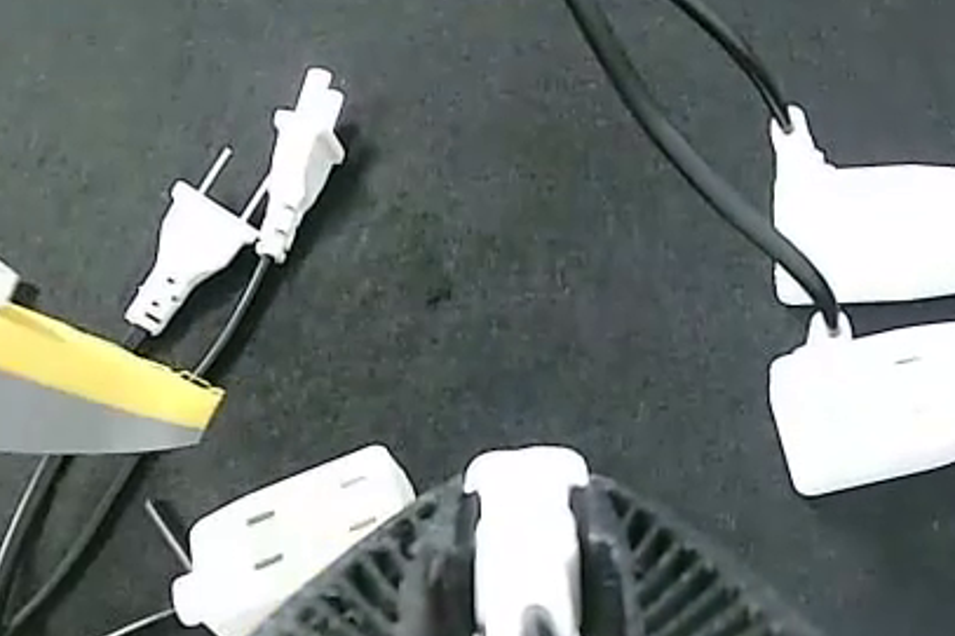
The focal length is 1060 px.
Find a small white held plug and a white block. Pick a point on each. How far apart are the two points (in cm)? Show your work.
Small white held plug: at (524, 583), depth ≈ 11.7 cm
White block: at (883, 235), depth ≈ 25.2 cm
Gap across the image ≈ 9.3 cm
Depth gap = 25.2 − 11.7 = 13.5 cm
Straight-line distance = √(gap across the image² + depth gap²) = √(9.3² + 13.5²) = 16.4 cm
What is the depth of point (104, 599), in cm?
25.1
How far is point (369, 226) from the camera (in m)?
0.288
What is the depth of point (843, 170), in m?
0.282
